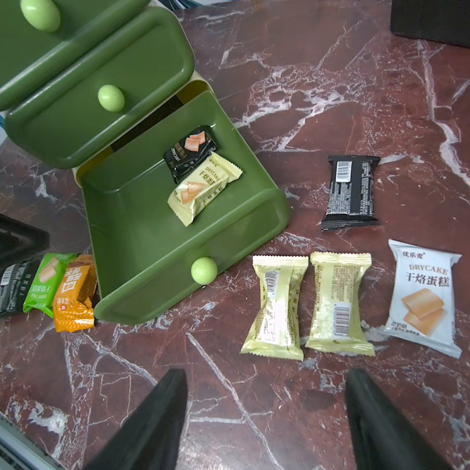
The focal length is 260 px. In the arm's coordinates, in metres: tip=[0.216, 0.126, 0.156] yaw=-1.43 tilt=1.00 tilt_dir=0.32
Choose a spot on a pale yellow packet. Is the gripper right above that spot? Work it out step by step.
Pale yellow packet: pixel (337, 335)
Where the gripper would land: (312, 388)
Offset right in the picture ≈ 0.026 m
Offset up in the picture ≈ 0.034 m
Picture right, in the arm's axes = (cos(yaw), sin(yaw)) = (cos(-1.43), sin(-1.43)) = (0.140, -0.990)
Picture up, in the arm's axes = (-sin(yaw), cos(yaw)) = (0.990, 0.140)
Move = offset right × picture right + offset up × picture up = 0.026 × (0.140, -0.990) + 0.034 × (0.990, 0.140) = (0.037, -0.021) m
Goal = tip + move = (0.216, 0.126) + (0.037, -0.021) = (0.253, 0.105) m
Length of the move = √(0.037² + (-0.021)²) = 0.043 m
Lined up (within 0.02 m)? 0.043 ≥ 0.02, so no
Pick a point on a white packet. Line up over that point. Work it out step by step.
White packet: pixel (420, 314)
Where the gripper would land: (312, 388)
Offset right in the picture ≈ 0.091 m
Offset up in the picture ≈ 0.048 m
Picture right, in the arm's axes = (cos(yaw), sin(yaw)) = (cos(-1.43), sin(-1.43)) = (0.140, -0.990)
Picture up, in the arm's axes = (-sin(yaw), cos(yaw)) = (0.990, 0.140)
Move = offset right × picture right + offset up × picture up = 0.091 × (0.140, -0.990) + 0.048 × (0.990, 0.140) = (0.060, -0.083) m
Goal = tip + move = (0.216, 0.126) + (0.060, -0.083) = (0.276, 0.043) m
Length of the move = √(0.060² + (-0.083)²) = 0.102 m
Lined up before the move (within 0.02 m)? 0.102 ≥ 0.02, so no
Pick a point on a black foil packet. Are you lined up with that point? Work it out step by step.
Black foil packet: pixel (350, 211)
Where the gripper would land: (312, 388)
Offset right in the picture ≈ 0.051 m
Offset up in the picture ≈ 0.141 m
Picture right, in the arm's axes = (cos(yaw), sin(yaw)) = (cos(-1.43), sin(-1.43)) = (0.140, -0.990)
Picture up, in the arm's axes = (-sin(yaw), cos(yaw)) = (0.990, 0.140)
Move = offset right × picture right + offset up × picture up = 0.051 × (0.140, -0.990) + 0.141 × (0.990, 0.140) = (0.147, -0.031) m
Goal = tip + move = (0.216, 0.126) + (0.147, -0.031) = (0.363, 0.095) m
Length of the move = √(0.147² + (-0.031)²) = 0.150 m
Lined up (within 0.02 m)? 0.150 ≥ 0.02, so no
